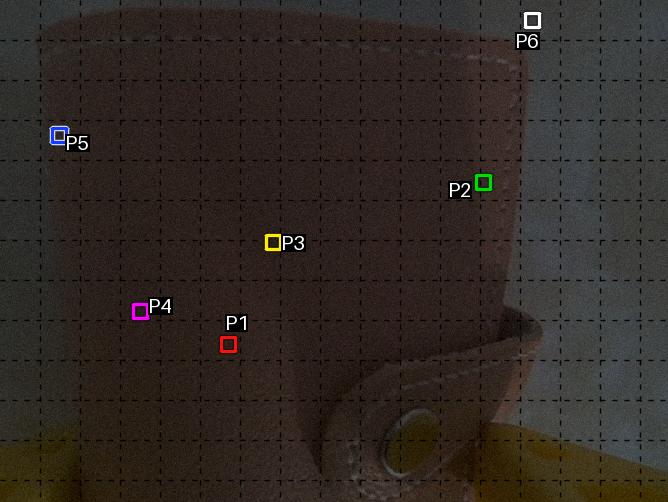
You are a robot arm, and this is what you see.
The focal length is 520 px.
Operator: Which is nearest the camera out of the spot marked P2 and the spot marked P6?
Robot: the spot marked P2
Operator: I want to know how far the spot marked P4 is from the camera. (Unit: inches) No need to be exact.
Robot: about 2 in
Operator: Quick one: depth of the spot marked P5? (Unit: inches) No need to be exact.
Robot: about 2 in
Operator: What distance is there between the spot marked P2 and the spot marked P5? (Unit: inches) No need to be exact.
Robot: about 2 in
